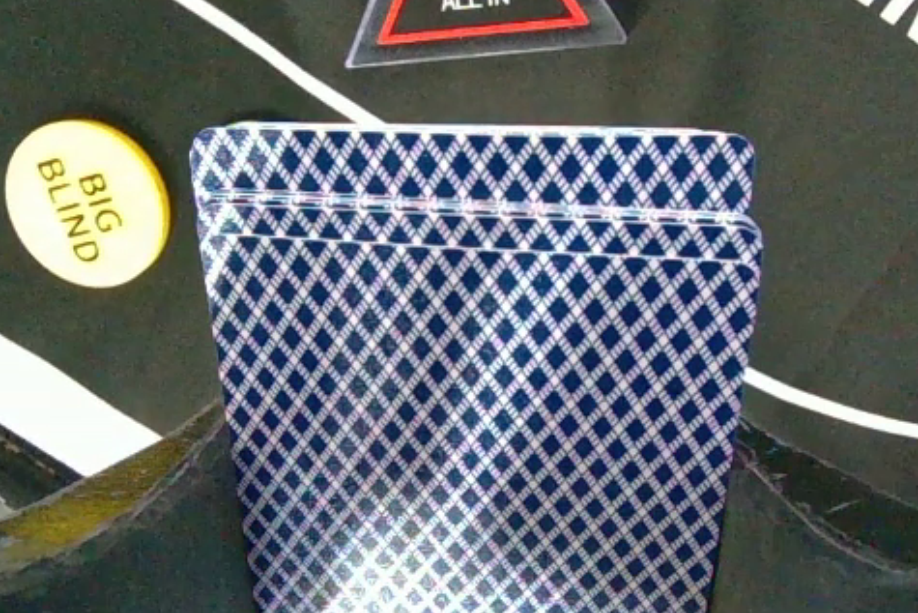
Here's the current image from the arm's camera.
> Toward which side of the image, left or right, must the yellow disc move to be horizontally centred?
Right
> Given a 0.032 meters finger opening, is the yellow disc narrow enough?
Nope
